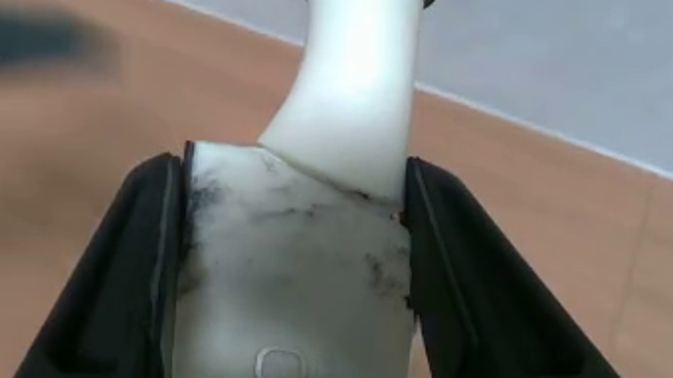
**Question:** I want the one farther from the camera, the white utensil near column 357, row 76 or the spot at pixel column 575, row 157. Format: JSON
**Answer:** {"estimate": "spot at pixel column 575, row 157"}

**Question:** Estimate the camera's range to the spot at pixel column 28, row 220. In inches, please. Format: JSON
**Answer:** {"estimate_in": 21}

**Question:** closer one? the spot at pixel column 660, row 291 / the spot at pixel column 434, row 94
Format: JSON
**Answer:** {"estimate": "spot at pixel column 660, row 291"}

